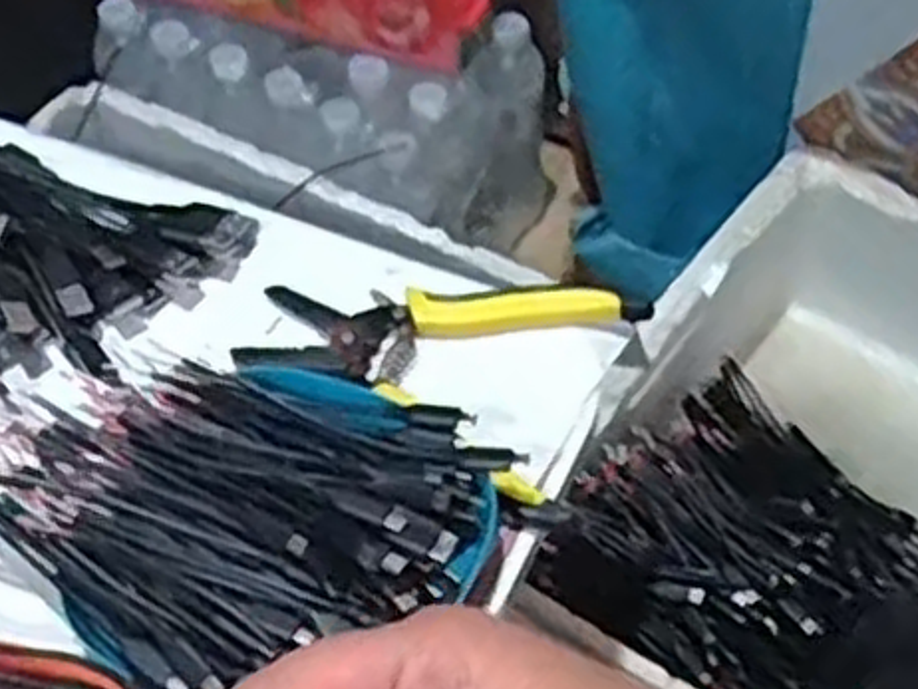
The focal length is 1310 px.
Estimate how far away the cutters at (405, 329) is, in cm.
54.1
